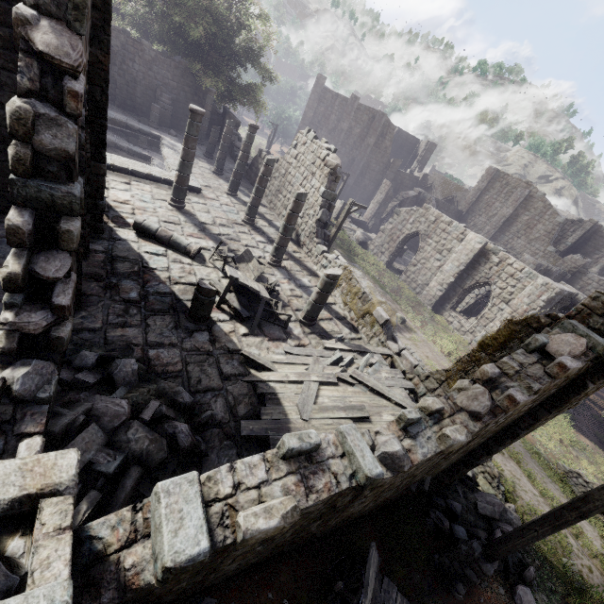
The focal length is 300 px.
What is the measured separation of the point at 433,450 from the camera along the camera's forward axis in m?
5.11

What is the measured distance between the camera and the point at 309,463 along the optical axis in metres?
4.12

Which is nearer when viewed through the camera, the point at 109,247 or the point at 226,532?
the point at 226,532

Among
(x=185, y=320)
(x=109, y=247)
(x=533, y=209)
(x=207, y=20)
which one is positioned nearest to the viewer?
(x=185, y=320)

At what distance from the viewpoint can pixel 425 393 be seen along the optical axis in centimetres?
938

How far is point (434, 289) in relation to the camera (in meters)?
22.1

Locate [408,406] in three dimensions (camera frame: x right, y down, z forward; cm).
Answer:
(273, 268, 777)

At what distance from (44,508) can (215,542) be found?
5.68ft

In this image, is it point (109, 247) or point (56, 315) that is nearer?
point (56, 315)

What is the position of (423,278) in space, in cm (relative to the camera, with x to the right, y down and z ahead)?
(935, -178, 2328)

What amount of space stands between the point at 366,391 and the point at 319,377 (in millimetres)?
1320

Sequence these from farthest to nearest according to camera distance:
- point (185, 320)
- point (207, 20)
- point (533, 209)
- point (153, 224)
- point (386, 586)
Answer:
point (533, 209) → point (207, 20) → point (153, 224) → point (185, 320) → point (386, 586)

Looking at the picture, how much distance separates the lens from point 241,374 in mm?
7629

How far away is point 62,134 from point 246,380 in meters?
5.73

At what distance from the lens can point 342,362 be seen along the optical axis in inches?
350

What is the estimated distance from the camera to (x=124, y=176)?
13.5m

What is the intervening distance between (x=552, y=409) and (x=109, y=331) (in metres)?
10.00

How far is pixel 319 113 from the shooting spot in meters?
41.3

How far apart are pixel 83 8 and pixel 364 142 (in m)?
44.5

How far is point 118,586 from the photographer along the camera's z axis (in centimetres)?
300

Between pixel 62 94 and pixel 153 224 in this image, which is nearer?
pixel 62 94

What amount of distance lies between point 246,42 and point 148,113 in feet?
31.0

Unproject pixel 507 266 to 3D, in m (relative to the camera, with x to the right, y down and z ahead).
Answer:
(12.71, -2.19, 18.70)
